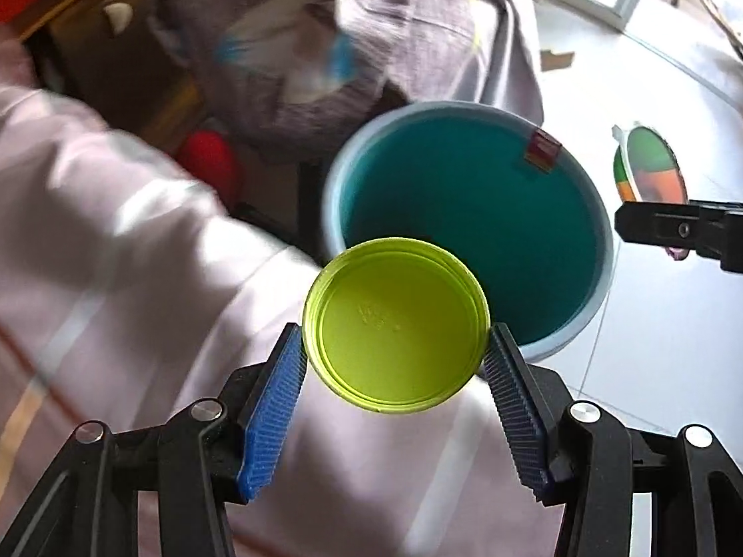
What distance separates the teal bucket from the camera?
42.5cm.

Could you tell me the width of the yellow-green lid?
5.5cm.

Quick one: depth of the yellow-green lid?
12.2cm.

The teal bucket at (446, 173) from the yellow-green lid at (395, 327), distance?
32.2cm.

